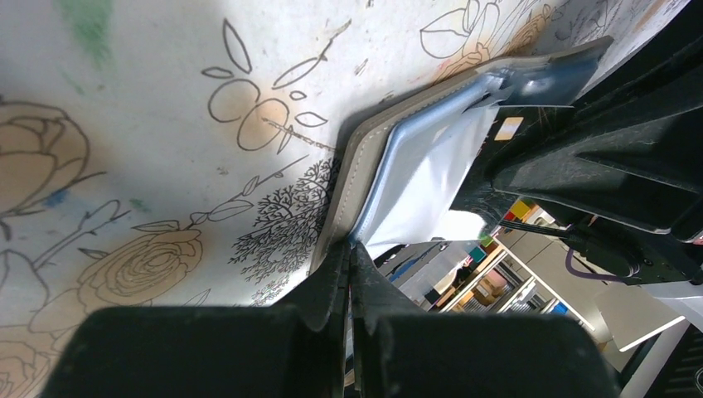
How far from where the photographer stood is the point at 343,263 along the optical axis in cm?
11.5

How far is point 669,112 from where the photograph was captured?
0.401ft

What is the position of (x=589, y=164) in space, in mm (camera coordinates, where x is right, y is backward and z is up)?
(100, -150, 16)

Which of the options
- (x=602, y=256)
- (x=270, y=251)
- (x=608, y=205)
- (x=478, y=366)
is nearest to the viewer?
(x=478, y=366)

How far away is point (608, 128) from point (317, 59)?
0.123m

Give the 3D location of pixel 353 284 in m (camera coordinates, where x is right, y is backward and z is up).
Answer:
(0.000, -0.099, -0.023)

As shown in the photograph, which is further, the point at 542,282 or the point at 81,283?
the point at 542,282

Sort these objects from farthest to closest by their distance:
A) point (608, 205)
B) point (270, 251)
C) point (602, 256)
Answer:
1. point (602, 256)
2. point (608, 205)
3. point (270, 251)

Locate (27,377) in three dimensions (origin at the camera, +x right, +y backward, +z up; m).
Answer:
(-0.072, -0.078, -0.038)

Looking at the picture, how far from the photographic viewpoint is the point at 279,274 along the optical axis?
13.4 cm

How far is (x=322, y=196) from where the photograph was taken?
11.2 centimetres

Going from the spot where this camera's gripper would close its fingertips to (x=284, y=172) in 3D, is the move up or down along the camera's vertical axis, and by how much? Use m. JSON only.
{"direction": "up", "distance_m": 0.026}

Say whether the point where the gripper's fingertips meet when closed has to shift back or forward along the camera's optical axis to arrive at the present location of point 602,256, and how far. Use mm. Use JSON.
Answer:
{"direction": "forward", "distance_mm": 153}

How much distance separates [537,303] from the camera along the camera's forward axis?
396.4 centimetres

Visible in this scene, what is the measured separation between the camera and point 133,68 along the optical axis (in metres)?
0.048

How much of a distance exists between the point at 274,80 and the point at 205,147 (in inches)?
0.71

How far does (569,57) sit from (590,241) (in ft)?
0.738

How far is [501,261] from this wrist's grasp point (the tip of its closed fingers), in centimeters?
450.3

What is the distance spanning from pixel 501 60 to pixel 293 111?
0.297 feet

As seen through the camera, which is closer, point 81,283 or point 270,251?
point 81,283

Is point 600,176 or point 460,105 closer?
point 460,105

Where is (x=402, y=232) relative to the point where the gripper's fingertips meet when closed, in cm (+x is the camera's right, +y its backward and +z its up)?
(2.5, -1.4, 0.5)

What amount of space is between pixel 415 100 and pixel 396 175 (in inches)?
0.99

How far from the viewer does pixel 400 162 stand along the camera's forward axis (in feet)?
0.377

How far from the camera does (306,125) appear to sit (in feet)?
0.270

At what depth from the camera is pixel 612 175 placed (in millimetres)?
154
